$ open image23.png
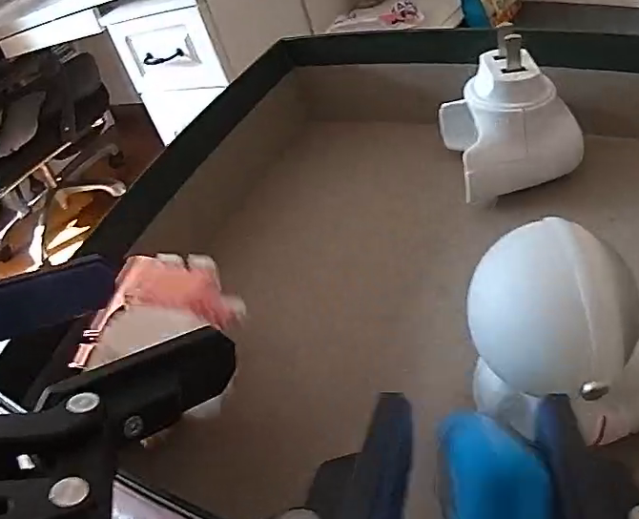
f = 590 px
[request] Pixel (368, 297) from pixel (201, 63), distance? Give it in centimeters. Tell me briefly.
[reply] The distance of pixel (368, 297) from pixel (201, 63) is about 92.7 cm.
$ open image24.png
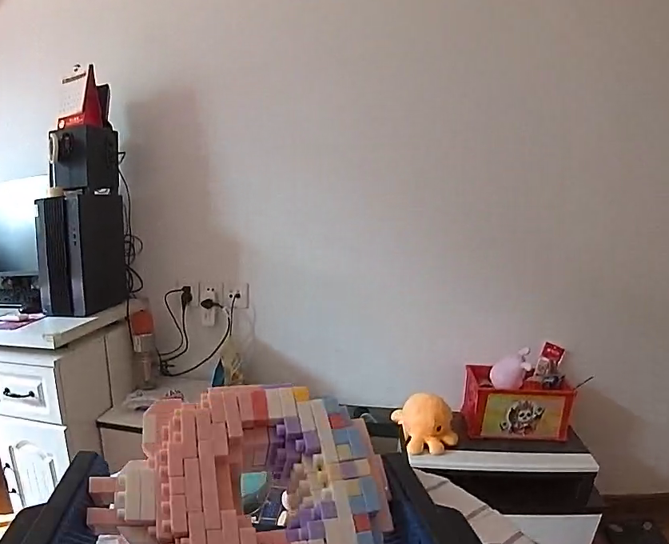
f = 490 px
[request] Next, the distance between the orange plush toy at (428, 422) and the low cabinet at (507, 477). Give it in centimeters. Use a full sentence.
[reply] The orange plush toy at (428, 422) and the low cabinet at (507, 477) sit about 27.7 cm from each other.
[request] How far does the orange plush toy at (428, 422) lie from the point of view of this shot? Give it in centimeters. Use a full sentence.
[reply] The camera sees the orange plush toy at (428, 422) at a depth of 129.1 cm.
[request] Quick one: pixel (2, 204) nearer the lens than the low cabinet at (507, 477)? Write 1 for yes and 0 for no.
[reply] 0
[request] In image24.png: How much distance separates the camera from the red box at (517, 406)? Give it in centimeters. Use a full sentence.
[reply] Looking through the camera, the red box at (517, 406) is about 134.9 cm away.
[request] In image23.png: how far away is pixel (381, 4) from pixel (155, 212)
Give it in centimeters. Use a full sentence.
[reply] The segment joining pixel (155, 212) and pixel (381, 4) has a length of 111.2 cm.
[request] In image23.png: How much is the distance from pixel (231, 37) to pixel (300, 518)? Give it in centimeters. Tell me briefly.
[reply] distance from pixel (231, 37) to pixel (300, 518) is roughly 104.9 cm
